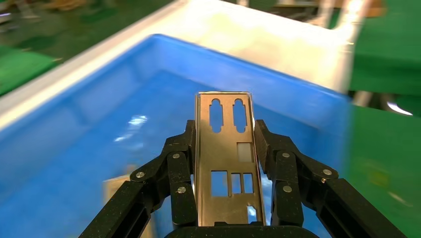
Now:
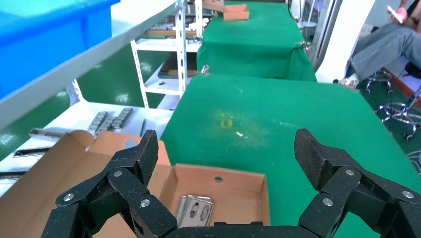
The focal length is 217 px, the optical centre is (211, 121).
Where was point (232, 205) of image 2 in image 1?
out of view
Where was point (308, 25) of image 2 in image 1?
out of view
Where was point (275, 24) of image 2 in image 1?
out of view
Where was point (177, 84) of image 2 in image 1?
hidden
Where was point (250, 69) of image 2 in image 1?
[381, 82]
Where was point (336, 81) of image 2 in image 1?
out of view
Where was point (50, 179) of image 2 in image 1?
hidden
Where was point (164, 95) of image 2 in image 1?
hidden
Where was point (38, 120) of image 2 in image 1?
hidden
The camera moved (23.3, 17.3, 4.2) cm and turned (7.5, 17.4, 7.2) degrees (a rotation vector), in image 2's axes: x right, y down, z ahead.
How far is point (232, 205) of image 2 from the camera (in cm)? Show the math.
Same point in image 1: out of view, so can't triangulate
Depth ≈ 40.5 cm
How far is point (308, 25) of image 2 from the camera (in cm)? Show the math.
Same point in image 1: out of view, so can't triangulate
Depth ≈ 345.2 cm
